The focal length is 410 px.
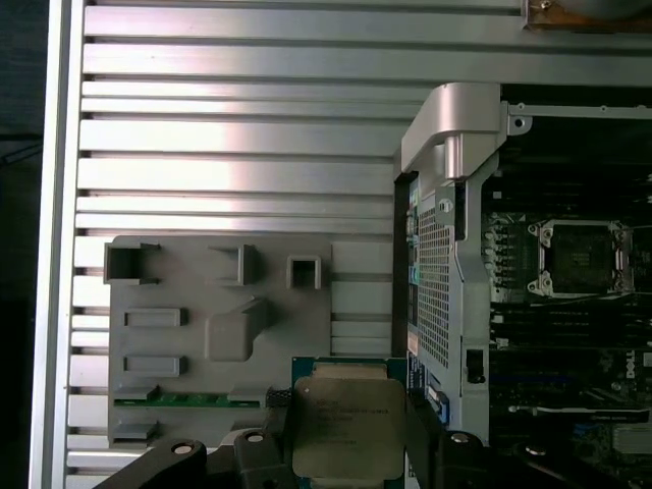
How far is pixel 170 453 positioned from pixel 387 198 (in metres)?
0.340

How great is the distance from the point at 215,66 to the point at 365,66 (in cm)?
15.3

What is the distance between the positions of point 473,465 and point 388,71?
15.41 inches

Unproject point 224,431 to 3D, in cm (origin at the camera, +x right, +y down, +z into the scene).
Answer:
(-9.7, 17.8, 39.2)

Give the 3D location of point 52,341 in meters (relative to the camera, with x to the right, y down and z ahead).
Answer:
(-0.275, 0.094, 0.405)

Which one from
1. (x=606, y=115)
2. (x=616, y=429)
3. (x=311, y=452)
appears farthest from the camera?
(x=616, y=429)

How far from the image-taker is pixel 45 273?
0.403 meters

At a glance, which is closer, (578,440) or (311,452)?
(311,452)

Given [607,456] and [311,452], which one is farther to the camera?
[607,456]

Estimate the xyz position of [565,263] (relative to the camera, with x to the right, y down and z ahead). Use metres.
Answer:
(0.230, 0.014, 0.382)

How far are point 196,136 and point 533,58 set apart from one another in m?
0.355

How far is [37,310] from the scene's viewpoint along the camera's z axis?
40.3 cm

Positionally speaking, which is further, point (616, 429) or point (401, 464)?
point (616, 429)

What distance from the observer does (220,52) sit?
41.3 centimetres

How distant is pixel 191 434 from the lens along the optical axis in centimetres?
39.3

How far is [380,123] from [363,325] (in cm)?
20.4

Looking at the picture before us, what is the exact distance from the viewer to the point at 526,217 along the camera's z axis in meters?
0.385

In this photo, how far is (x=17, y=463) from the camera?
1199 mm

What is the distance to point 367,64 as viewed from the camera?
0.412 meters

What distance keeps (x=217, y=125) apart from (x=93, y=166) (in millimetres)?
134

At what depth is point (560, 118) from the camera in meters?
0.244

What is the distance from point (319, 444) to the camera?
0.494ft

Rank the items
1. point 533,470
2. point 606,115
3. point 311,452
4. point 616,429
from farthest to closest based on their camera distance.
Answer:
point 616,429, point 606,115, point 311,452, point 533,470
